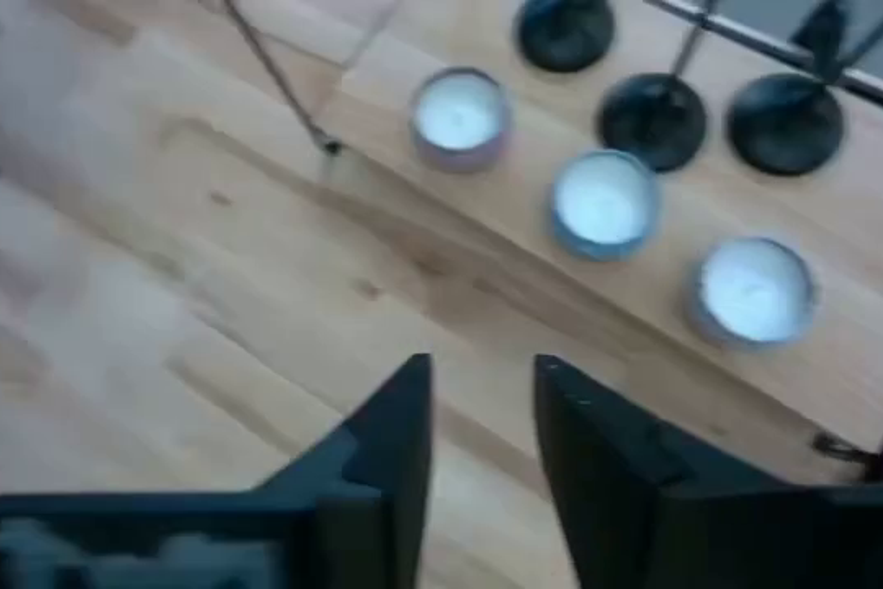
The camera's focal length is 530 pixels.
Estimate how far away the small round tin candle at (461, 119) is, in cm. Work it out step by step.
True size: about 6.8 cm
Endpoints: (461, 67), (461, 172)
Apparent size = 172 - 67 = 105 px
Distance = focal length * true size / apparent size = 530 * 6.8 / 105 = 34.3 cm
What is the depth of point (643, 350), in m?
0.355
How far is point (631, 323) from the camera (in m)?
0.361
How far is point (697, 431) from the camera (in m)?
0.339
